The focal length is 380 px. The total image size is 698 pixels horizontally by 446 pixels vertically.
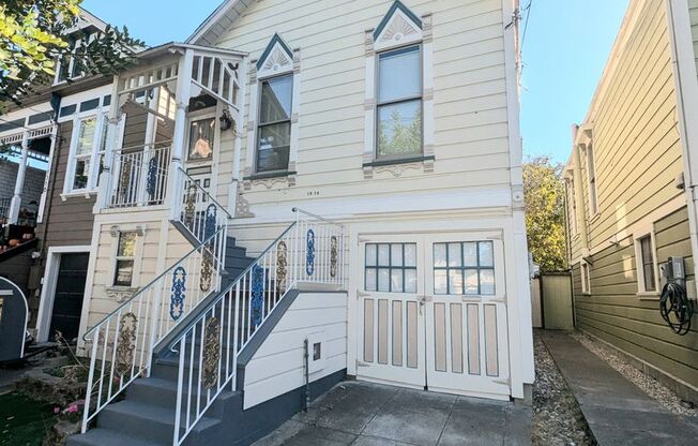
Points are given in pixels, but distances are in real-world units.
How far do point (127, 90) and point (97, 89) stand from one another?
300cm

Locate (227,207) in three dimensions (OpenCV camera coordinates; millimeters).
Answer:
(-1993, -255, 6266)

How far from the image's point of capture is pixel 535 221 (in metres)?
17.9

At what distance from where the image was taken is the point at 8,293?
5418mm

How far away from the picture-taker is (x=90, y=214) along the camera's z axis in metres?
7.64

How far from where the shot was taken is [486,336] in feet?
14.4

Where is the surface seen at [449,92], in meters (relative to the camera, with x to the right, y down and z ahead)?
(1.34, -1.75, 5.13)

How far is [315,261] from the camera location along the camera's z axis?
4.98 m

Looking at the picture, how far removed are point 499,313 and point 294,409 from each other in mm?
2484

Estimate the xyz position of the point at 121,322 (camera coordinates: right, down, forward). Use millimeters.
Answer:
(-2046, 890, 3436)

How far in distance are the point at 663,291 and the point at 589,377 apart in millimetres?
1562

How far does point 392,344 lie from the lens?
4.80 meters

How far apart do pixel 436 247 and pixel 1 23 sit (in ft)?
14.5

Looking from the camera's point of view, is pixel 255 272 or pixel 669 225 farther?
pixel 669 225

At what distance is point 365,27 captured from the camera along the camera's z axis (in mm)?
5816

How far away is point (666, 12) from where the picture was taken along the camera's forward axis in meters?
4.53

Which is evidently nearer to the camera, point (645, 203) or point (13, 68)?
point (13, 68)

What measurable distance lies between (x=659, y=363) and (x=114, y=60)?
8.03 m

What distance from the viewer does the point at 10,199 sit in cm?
1038

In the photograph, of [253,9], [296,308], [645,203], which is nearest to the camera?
[296,308]

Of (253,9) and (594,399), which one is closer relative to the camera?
(594,399)

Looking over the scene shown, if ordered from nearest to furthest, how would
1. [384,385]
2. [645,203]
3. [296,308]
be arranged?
[296,308]
[384,385]
[645,203]

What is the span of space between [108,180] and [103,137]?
8.29 ft
